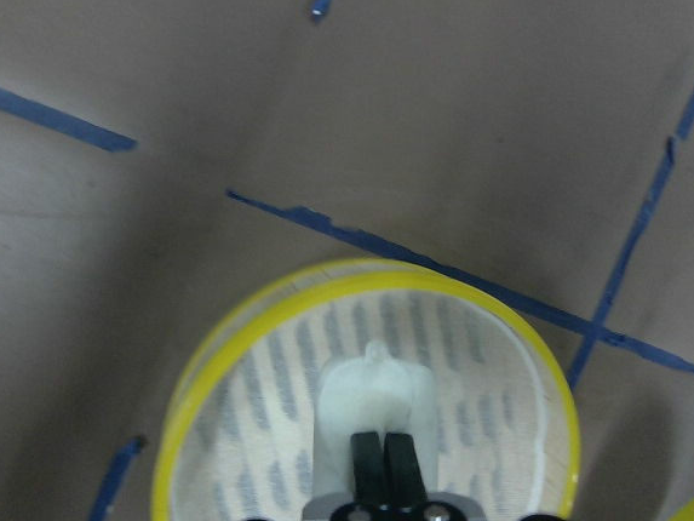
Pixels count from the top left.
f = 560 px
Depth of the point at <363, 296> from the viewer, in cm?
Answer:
The distance from the camera to the point at <363, 296> is 24 cm.
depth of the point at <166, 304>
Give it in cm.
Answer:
The point at <166, 304> sits 30 cm from the camera.
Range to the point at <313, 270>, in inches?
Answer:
The distance between the lens and the point at <313, 270> is 12 in.
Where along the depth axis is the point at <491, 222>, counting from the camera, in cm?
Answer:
The point at <491, 222> has a depth from the camera of 34 cm.
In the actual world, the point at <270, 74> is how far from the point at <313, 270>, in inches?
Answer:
The real-world distance between the point at <270, 74> and the point at <313, 270> is approximately 4 in.
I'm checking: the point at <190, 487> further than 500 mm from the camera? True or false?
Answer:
False
